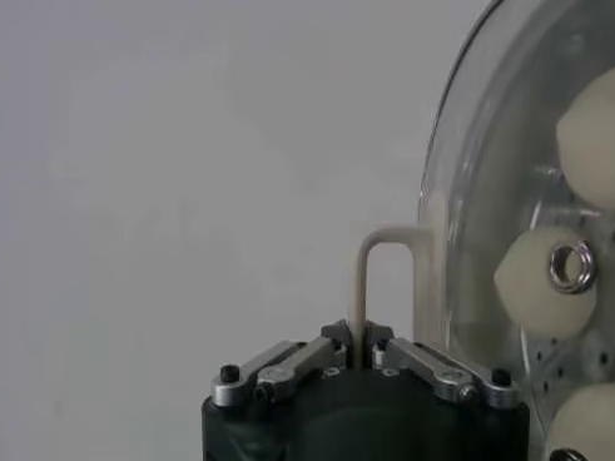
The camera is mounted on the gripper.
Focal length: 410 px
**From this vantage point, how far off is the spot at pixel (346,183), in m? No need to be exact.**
I'd estimate 0.50 m.

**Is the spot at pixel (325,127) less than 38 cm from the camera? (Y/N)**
N

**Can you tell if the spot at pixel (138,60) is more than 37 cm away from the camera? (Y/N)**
Y

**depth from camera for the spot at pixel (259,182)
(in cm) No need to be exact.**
50 cm or so.

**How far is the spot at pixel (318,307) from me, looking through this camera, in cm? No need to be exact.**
Its depth is about 50 cm.

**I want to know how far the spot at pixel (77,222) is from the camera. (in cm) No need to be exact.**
It's about 50 cm away.

